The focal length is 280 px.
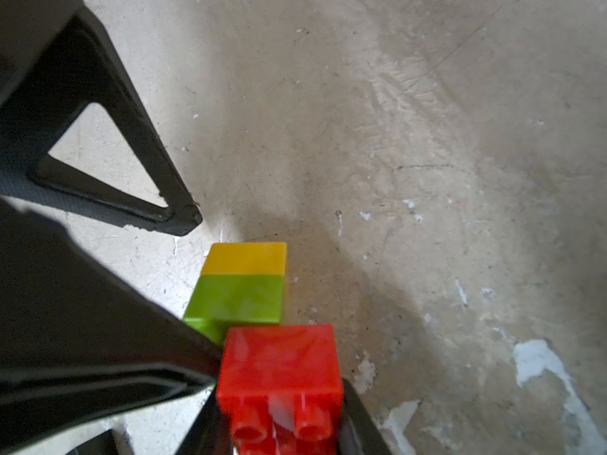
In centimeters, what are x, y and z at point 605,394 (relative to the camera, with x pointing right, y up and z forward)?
(10.7, -5.6, 10.9)

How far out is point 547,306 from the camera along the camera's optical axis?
11.8 centimetres

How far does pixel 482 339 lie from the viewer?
0.119 m

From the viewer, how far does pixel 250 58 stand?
0.169m

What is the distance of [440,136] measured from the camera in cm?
14.0

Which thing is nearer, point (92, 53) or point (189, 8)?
point (92, 53)

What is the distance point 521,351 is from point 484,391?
20 millimetres

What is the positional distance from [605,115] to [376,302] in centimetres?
12.0

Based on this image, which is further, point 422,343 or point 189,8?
point 189,8

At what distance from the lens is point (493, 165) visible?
0.133 m

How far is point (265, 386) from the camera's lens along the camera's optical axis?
0.071m

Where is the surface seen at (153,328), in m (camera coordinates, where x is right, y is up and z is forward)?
(-0.031, -0.020, 0.056)

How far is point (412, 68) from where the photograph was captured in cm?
15.0

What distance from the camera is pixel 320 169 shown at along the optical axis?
146mm

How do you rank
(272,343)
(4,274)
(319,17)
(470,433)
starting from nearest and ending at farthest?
(4,274) → (272,343) → (470,433) → (319,17)

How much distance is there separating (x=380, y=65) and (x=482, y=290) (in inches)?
4.43

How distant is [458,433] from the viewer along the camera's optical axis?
4.44 inches

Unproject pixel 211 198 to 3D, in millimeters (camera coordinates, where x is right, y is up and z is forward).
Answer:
(-52, 15, 153)

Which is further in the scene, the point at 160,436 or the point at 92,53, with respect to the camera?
the point at 160,436

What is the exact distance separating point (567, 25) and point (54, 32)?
19.9 centimetres

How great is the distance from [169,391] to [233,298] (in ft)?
0.099

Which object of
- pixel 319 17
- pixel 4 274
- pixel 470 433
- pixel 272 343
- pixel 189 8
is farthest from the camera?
pixel 189 8

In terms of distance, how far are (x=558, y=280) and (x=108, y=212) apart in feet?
0.601
